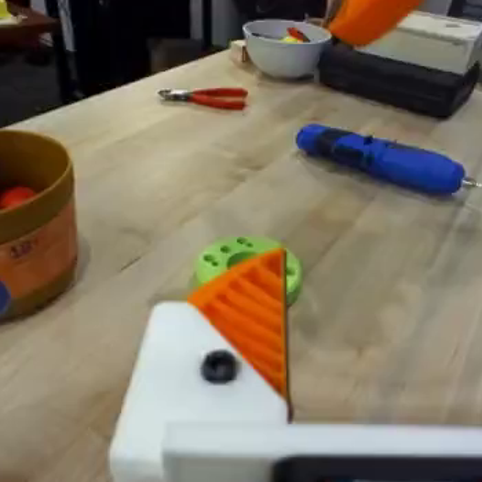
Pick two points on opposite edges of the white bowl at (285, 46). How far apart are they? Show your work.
Actual size ≈ 12.7 cm
Edges: (247, 49), (322, 49)
Size in pixels = 322 - 247 = 75 px
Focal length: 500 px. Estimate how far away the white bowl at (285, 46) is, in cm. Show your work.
Depth = focal length · actual size / size in pixels = 500 · 12.7 / 75 = 84.7 cm
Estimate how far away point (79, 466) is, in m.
0.293
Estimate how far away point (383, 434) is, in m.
0.103
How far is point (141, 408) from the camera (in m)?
0.121
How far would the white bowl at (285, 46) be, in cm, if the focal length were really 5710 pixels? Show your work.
Depth = focal length · actual size / size in pixels = 5710 · 12.7 / 75 = 966.9 cm
